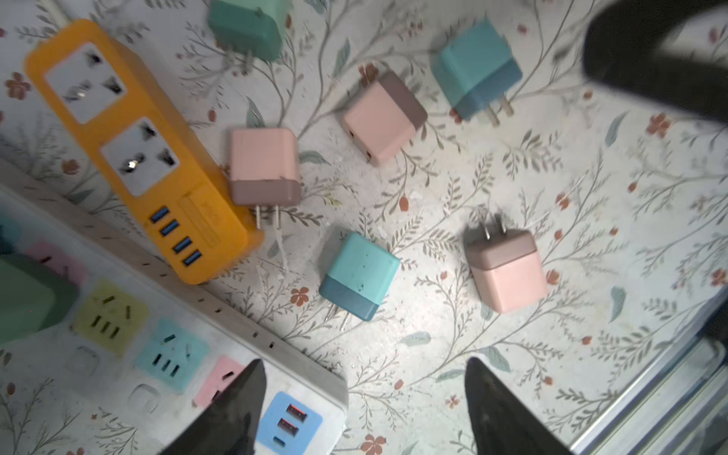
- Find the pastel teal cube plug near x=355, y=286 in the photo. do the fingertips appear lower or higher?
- lower
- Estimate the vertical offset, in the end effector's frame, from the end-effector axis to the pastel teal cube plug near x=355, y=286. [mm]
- down: 22 millimeters
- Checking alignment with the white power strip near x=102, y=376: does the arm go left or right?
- left
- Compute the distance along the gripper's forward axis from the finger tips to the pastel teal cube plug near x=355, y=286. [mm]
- 72 millimeters
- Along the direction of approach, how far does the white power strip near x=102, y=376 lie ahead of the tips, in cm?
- 3.9 centimeters
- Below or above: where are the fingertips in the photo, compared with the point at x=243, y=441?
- above
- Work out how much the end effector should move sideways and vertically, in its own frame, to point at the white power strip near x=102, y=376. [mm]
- left: 161 millimeters, then down: 60 millimeters
